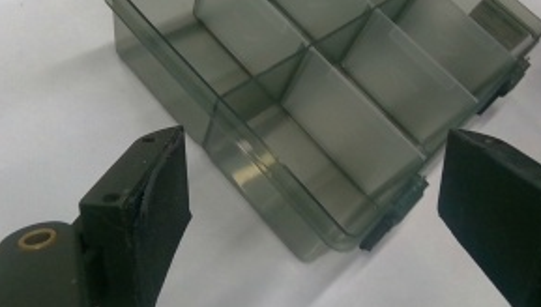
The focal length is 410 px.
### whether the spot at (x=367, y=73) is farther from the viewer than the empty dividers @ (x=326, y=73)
yes

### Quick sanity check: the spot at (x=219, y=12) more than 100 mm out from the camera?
yes

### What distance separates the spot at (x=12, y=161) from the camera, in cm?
14.9 cm

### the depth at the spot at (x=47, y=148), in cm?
15.5 cm

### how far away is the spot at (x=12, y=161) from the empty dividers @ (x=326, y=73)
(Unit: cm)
12.3 cm

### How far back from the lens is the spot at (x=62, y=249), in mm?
63 mm

